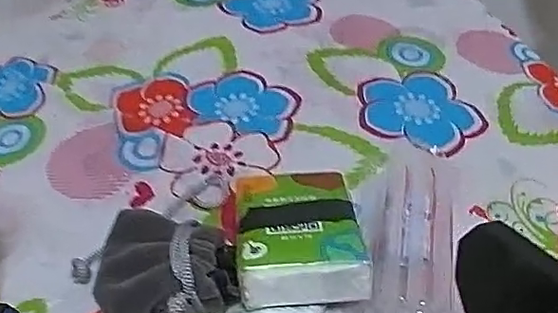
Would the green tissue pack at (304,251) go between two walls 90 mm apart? yes
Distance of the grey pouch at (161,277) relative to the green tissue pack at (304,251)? Estimated: 58 mm.
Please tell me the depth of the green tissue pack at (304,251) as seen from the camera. Its depth is about 229 mm.
